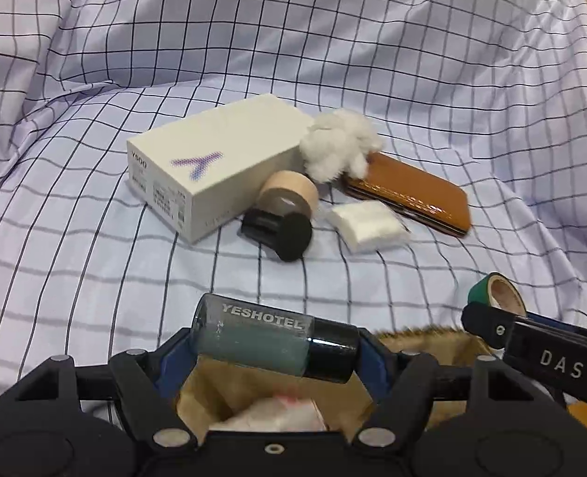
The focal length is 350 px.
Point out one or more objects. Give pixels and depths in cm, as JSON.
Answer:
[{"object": "cotton wad", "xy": [340, 143], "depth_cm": 32.3}, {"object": "checked cloth", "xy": [86, 253], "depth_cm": 24.0}, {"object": "small bottle", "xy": [273, 340], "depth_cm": 12.6}, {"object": "white box", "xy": [212, 162], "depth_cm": 26.1}, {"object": "brown case", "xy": [417, 195], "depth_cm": 35.9}]

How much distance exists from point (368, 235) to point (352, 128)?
120 mm

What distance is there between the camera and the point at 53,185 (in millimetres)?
275

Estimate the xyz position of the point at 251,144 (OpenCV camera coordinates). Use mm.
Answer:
(-36, -81, 289)

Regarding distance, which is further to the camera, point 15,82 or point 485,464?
point 15,82

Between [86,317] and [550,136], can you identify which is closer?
[86,317]

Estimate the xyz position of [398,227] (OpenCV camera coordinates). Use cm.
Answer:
(9.5, -1.0, 30.3)

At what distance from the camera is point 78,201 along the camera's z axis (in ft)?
0.890

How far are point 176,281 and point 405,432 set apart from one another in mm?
211

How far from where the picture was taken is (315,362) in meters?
0.126

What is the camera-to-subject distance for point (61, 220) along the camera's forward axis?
25.5 cm

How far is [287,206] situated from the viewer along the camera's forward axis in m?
0.282

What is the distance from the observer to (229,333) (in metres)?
0.126

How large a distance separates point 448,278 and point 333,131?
17.6 cm

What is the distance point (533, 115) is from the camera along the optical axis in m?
0.406

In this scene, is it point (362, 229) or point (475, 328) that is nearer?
point (475, 328)

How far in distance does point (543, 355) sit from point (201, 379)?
0.193m

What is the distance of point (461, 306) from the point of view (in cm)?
28.5
